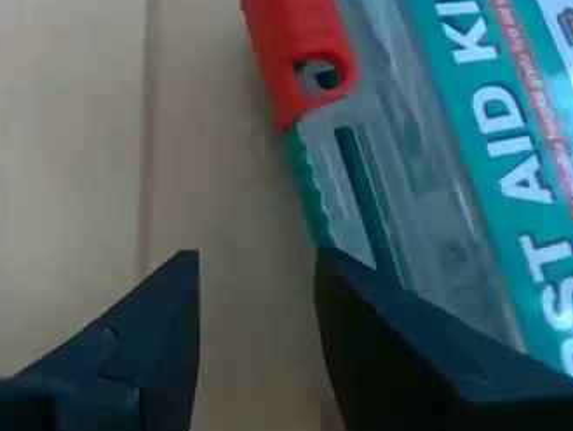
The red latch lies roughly 53 millimeters from the fingertips.
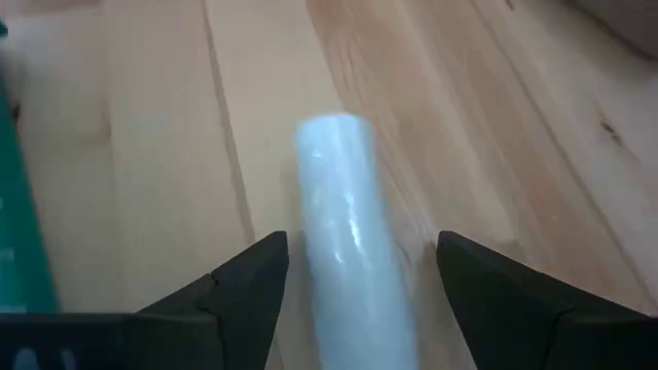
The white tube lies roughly 16 millimeters from the fingertips.
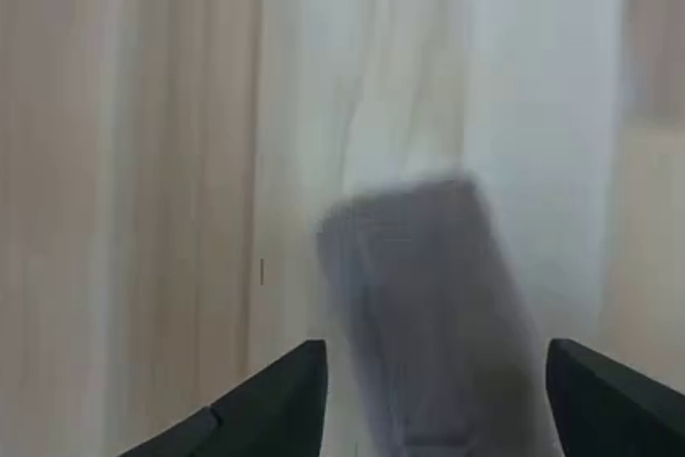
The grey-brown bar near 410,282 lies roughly 30 millimeters from the fingertips.
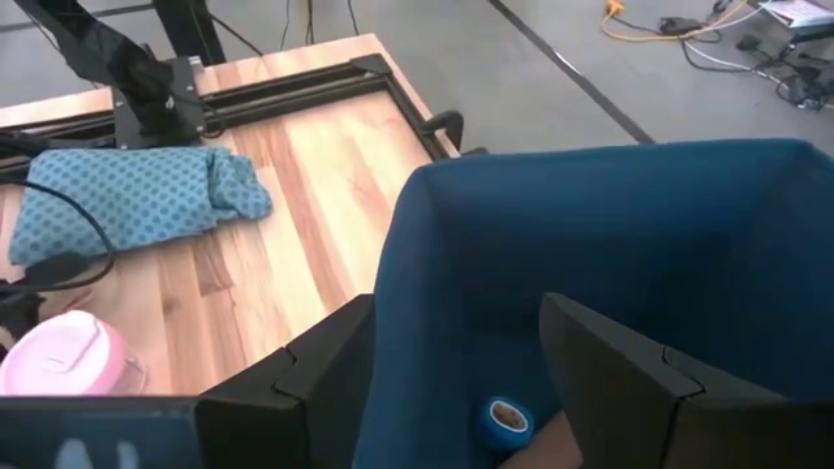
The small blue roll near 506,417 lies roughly 322 millimeters from the fingertips.
